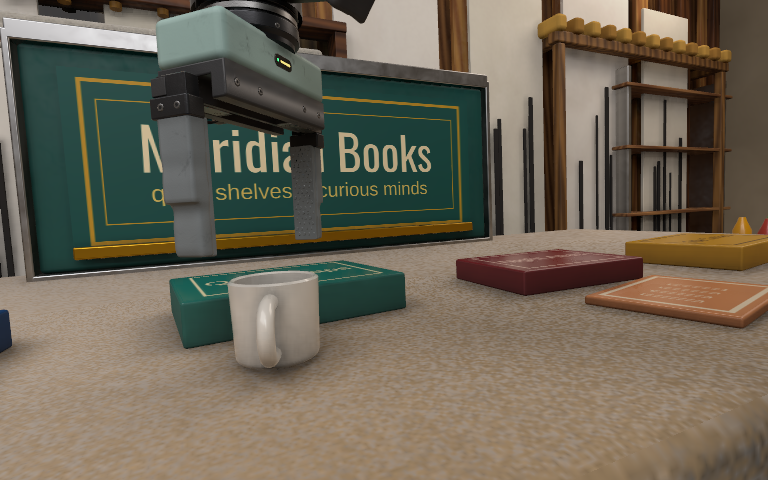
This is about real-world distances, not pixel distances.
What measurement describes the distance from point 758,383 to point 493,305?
23.2cm

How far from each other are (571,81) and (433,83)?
1.571 meters

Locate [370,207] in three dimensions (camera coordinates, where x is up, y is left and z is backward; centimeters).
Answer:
(8.5, 3.5, -109.1)

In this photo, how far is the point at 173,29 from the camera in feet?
0.745

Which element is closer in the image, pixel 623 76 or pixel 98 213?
pixel 98 213

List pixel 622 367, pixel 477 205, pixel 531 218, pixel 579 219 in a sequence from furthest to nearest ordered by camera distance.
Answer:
1. pixel 579 219
2. pixel 531 218
3. pixel 477 205
4. pixel 622 367

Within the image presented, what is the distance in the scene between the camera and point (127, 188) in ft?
2.814

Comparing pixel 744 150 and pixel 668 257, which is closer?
pixel 668 257

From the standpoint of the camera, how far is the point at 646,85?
2470mm

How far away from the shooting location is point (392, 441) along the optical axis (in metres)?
0.196

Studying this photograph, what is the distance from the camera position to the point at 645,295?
0.422 meters

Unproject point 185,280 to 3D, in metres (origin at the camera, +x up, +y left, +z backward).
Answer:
(-0.045, 0.219, -0.460)

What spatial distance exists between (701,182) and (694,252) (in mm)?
3039

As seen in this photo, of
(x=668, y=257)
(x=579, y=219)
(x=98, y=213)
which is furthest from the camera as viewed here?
(x=579, y=219)

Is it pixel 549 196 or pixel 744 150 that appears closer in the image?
pixel 549 196

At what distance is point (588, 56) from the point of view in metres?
2.394

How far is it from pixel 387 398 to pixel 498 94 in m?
2.150

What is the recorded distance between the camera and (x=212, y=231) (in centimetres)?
22.7

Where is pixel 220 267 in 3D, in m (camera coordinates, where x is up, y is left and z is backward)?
(-0.059, 0.349, -0.889)

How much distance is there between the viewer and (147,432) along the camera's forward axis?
0.702ft

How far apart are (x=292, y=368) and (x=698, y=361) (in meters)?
0.272

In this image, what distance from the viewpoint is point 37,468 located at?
0.612 feet

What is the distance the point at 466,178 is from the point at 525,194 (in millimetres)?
1133
